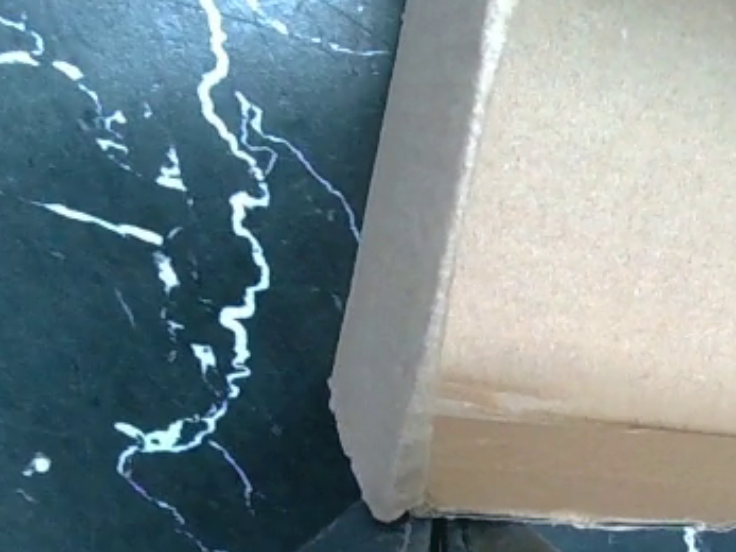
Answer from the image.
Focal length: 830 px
Query: Estimate how far from the lens the surface at (304, 391) is. Reply in plain English.
Result: 14.3 cm or so.
Query: Let me know the depth of the surface at (264, 328). Reply in plain English.
Result: I'd estimate 14.0 cm.
Query: Range to the surface at (79, 73)? Reply in plain English.
Result: Roughly 12.9 cm from the viewpoint.
Query: distance camera the surface at (531, 245)
Reply in plain English.
Result: Estimated at 14.0 cm.
Query: What's the camera depth reading for the surface at (452, 217)? Reply in plain English.
Result: 8.8 cm or so.
